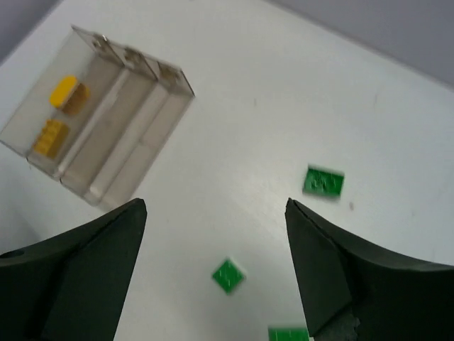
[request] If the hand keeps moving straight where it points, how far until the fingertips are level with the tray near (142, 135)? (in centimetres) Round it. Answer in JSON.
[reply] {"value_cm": 26}
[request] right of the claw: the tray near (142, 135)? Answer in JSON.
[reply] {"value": false}
